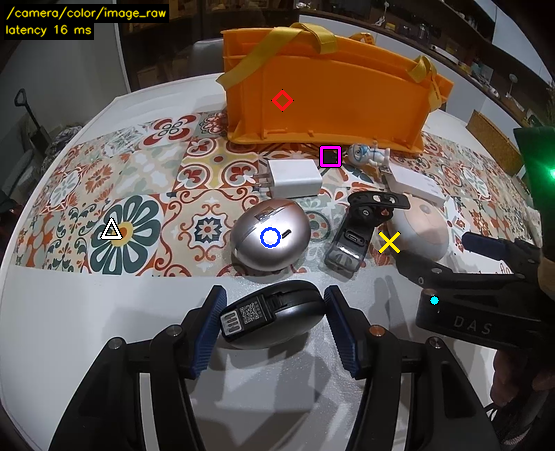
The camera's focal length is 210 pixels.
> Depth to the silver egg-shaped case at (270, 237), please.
around 14.4 centimeters
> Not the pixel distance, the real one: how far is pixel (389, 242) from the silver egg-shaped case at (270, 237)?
around 11.6 centimeters
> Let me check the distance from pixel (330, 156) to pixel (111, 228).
around 26.0 centimeters
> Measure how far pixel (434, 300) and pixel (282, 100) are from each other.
around 22.6 centimeters
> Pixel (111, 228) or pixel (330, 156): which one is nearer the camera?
pixel (111, 228)
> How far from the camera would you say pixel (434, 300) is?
around 8.0 centimeters
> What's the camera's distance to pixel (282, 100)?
around 19.8 centimeters
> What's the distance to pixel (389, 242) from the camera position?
around 18.1 centimeters
